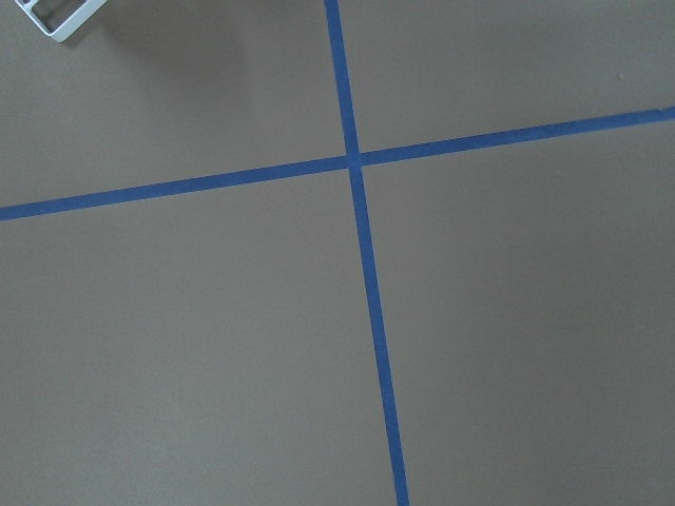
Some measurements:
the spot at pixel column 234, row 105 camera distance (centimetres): 36.9
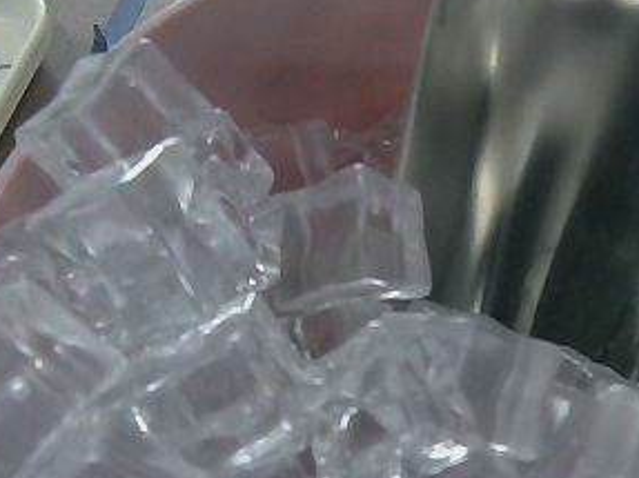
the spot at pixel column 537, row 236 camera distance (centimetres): 21.5
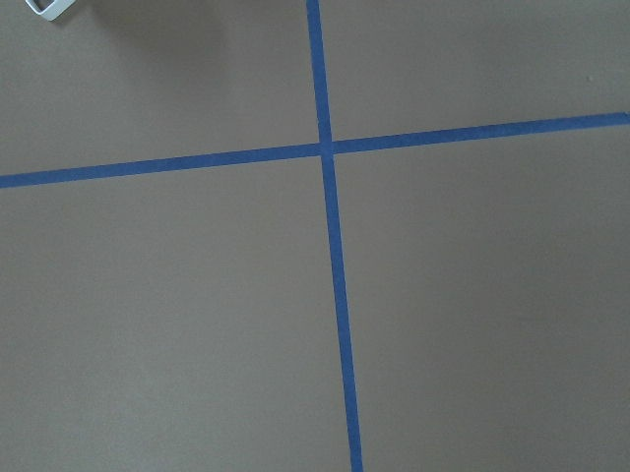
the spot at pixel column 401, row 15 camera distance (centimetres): 34.9
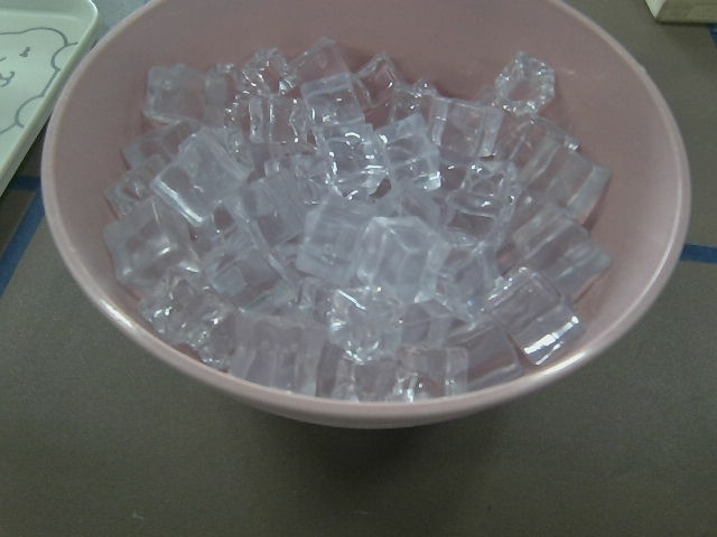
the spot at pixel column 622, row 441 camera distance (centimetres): 21.4
